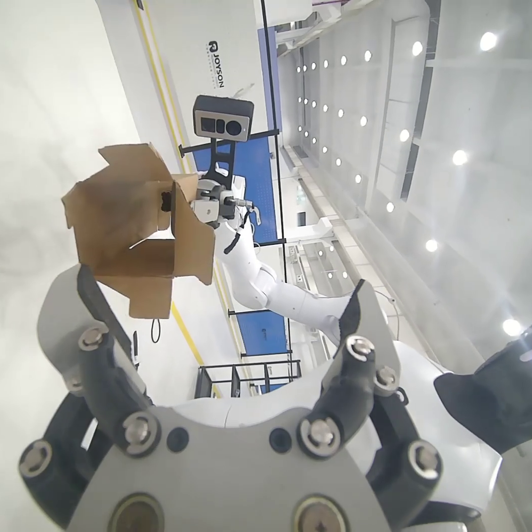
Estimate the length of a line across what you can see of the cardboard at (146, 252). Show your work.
Real span ≈ 13.3 cm
Endpoints: (117, 145), (165, 317)
Span in pixels = √((165 - 117)² + (317 - 145)²) = 179 px
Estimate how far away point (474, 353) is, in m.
3.407
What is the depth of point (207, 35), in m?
2.217
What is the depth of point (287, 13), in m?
3.669
